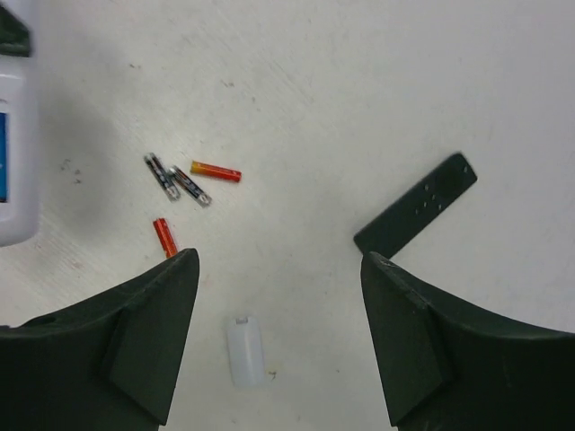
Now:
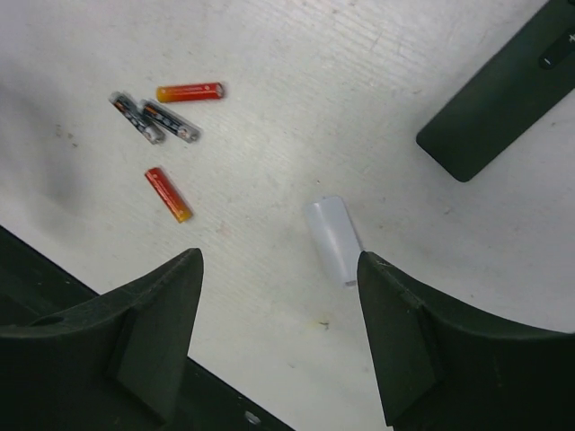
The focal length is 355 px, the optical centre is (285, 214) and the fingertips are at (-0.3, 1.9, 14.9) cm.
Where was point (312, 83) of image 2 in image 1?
[300, 192]
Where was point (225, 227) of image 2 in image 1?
[208, 280]
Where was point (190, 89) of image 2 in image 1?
[221, 169]
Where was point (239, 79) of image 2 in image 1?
[254, 174]
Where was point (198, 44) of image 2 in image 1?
[230, 144]
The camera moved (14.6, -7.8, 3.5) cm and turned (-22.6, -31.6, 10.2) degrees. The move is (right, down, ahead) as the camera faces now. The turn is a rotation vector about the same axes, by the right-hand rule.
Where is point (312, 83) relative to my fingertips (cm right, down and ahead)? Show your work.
Match in image 1: (300, 192)
Lens distortion: small
With the camera's turn undone = (300, 192) rotated by (22.6, 31.6, -10.2) degrees = (522, -12)
Disparity in x = 522 - 312 = 210 px
Pixels from centre = 522 - 285 = 237 px
Depth = (focal length * move right - pixels from centre * move ahead) / disparity = (355 * 14.6 - 237 * 3.5) / 210 = (5183 - 829.5) / 210 = 4353.5 / 210 = 20.7 cm
Right of the camera = (x - centre x) * depth / focal length = (312 - 285) * 20.7 / 355 = 1.6 cm
Down from the camera = (y - centre y) * depth / focal length = (83 - 214) * 20.7 / 355 = -7.6 cm
Offset = (right, down, depth) - fingertips = (1.6, -7.6, 20.7) - (-0.3, 1.9, 14.9) = (1.9, -9.5, 5.8) cm
Between the fingers? no
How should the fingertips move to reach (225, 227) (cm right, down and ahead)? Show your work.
Match in image 1: (208, 280)
Lens distortion: small
With the camera's turn undone = (208, 280) rotated by (22.6, 31.6, -10.2) degrees = (412, 129)
Disparity in x = 412 - 225 = 187 px
Pixels from centre = 412 - 285 = 127 px
Depth = (focal length * move right - pixels from centre * move ahead) / disparity = (355 * 14.6 - 127 * 3.5) / 187 = (5183 - 444.5) / 187 = 4738.5 / 187 = 25.3 cm
Right of the camera = (x - centre x) * depth / focal length = (225 - 285) * 25.3 / 355 = -4.3 cm
Down from the camera = (y - centre y) * depth / focal length = (227 - 214) * 25.3 / 355 = 0.9 cm
Offset = (right, down, depth) - fingertips = (-4.3, 0.9, 25.3) - (-0.3, 1.9, 14.9) = (-4.0, -1.0, 10.4) cm
Between the fingers? no
